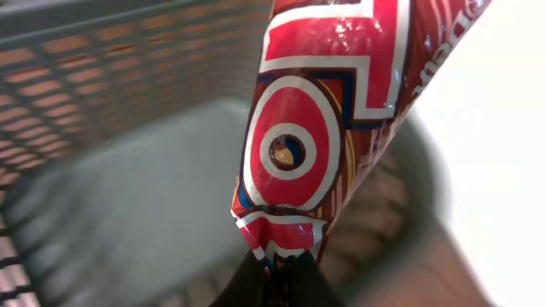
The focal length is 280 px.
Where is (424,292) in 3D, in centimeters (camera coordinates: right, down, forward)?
(28.8, 26.9, 53.1)

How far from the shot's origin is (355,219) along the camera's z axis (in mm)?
289

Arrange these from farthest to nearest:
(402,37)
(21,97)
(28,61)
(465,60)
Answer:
1. (465,60)
2. (21,97)
3. (28,61)
4. (402,37)

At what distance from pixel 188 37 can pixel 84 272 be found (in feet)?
1.048

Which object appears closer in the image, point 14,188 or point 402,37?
point 402,37

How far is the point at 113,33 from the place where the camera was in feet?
0.774

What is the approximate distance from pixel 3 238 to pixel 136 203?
145 mm

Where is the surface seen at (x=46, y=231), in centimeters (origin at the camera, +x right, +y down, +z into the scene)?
(-29.1, 9.9, 34.9)

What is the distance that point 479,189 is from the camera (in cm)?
49.5

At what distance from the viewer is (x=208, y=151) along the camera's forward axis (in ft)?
1.428

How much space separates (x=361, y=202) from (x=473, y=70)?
0.312m

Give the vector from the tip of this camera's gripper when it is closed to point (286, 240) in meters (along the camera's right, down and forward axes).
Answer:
(0.004, -0.009, -0.017)

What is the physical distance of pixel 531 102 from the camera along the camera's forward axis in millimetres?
383

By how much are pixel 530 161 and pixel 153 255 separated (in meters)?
0.566

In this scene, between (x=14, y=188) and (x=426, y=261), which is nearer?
(x=14, y=188)

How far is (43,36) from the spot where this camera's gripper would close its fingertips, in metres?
0.240

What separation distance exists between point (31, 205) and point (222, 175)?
24.4cm

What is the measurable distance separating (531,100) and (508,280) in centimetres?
35.2

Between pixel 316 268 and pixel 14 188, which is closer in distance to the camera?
pixel 316 268

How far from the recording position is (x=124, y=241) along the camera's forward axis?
0.373 meters

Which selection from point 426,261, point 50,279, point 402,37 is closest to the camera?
point 402,37

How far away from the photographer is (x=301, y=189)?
0.253ft

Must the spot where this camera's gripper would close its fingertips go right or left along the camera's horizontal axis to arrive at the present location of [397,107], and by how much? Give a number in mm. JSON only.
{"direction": "right", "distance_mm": 33}

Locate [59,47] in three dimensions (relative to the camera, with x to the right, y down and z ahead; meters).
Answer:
(-0.175, -0.086, 0.222)

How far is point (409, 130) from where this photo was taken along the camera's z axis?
0.803 feet

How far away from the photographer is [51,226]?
35.2cm

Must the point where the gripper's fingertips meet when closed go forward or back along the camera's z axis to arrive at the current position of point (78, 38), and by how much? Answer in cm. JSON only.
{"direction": "forward", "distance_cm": 12.9}
